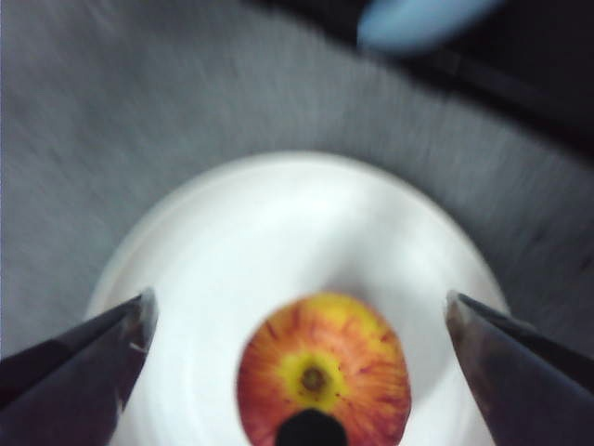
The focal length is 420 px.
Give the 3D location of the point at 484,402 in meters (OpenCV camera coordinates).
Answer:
(0.048, 0.049, 0.113)

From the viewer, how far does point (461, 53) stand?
20.4 cm

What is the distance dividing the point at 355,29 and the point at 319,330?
0.17m

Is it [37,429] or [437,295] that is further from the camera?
[437,295]

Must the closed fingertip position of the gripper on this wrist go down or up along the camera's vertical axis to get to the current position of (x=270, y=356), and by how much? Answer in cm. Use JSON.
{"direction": "down", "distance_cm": 2.2}

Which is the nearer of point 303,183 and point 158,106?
point 303,183

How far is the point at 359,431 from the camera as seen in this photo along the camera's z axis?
0.459 feet

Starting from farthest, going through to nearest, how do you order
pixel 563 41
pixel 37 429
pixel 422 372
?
pixel 563 41
pixel 422 372
pixel 37 429

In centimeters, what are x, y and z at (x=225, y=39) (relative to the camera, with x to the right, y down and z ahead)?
(-4.8, -11.1, 25.6)

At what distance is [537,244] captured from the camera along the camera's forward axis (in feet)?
0.68

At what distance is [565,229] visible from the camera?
0.21m

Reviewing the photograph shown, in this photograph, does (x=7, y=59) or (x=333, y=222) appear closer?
(x=333, y=222)

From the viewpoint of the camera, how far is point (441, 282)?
0.20 metres

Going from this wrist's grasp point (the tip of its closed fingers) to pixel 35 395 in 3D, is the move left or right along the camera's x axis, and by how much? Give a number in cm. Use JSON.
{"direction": "left", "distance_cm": 5.0}

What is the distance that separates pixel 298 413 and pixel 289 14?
219 millimetres

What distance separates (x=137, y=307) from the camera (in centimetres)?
11.5

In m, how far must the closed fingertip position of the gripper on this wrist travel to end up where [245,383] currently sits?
0.04

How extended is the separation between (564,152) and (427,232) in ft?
0.29

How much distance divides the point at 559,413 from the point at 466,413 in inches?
4.83

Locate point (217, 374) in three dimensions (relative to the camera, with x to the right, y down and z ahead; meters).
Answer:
(-0.044, 0.078, 0.213)

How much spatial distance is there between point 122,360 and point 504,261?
0.18 metres

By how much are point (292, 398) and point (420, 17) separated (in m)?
0.13

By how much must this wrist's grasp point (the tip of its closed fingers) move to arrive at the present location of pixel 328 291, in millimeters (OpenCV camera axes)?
(12, 10, 84)

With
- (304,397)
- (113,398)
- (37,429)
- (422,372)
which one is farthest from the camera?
(422,372)

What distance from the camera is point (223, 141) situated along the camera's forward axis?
243 mm

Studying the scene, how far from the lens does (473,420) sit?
0.641 ft

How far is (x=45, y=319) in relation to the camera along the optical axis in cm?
23.3
